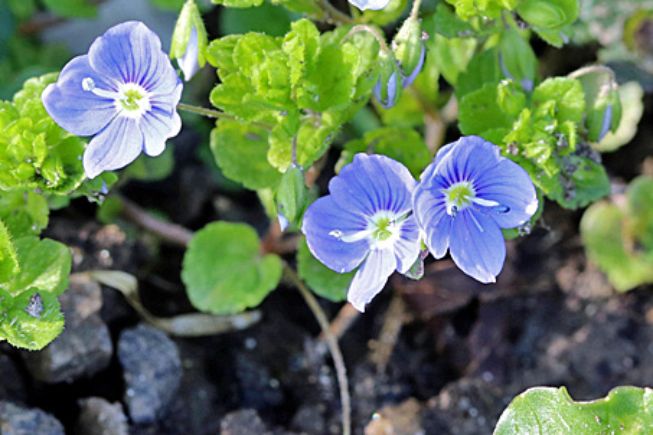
### What's the grasp width for the blue flower at [117, 98] in cm? Format: JSON
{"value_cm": 1.0}

### distance camera the blue flower at [117, 98]
Give it in cm. Format: JSON
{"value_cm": 9.1}

